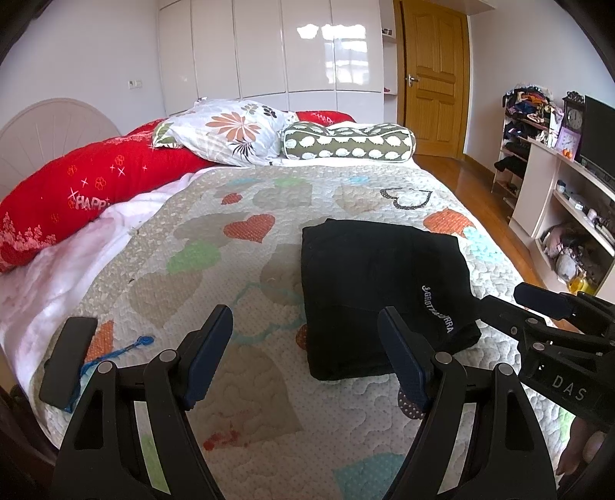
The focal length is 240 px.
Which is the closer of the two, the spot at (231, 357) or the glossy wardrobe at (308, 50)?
The spot at (231, 357).
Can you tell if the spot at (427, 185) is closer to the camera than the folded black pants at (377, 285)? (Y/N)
N.
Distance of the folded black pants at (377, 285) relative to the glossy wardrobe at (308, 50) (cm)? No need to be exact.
About 217 centimetres.
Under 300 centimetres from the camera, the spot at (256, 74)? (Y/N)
Y.
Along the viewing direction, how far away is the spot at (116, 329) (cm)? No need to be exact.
About 24 centimetres.
